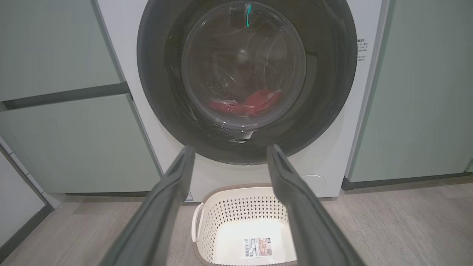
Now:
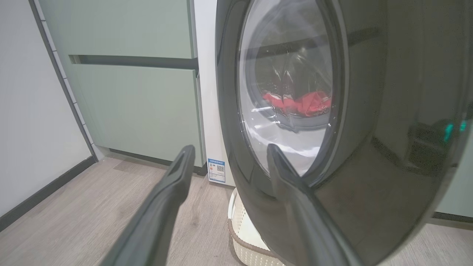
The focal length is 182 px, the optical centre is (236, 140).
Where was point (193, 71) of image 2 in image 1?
[126, 95]
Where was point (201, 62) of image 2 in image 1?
[131, 85]
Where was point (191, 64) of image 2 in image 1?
[122, 88]
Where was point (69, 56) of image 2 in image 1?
out of view
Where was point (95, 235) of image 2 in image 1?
out of view
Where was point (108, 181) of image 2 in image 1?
[68, 229]
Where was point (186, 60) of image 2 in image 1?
[116, 86]
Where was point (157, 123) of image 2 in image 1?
[105, 155]
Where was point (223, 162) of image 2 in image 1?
hidden
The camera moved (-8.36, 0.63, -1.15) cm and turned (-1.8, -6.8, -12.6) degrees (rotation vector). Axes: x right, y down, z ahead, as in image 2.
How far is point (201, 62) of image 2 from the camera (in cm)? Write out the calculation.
In image 1: (131, 85)
Lens distortion: small
Corrected for the turn = (131, 85) rotated by (1.8, 6.8, 12.6) degrees = (171, 63)
Parallax in x = 171 - 201 = -30 px
Pixels from centre = 171 - 236 = -65 px
Depth = (focal length * move right - pixels from centre * move ahead) / parallax = (182 * (-8.36) - (-65) * (-1.15)) / (-30) = (-1521.52 - 74.75) / (-30) = -1596.27 / (-30) = 53.2 cm
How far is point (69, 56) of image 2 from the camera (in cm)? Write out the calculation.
In image 1: out of view, so can't triangulate
Depth by eye ~ 66.1 cm
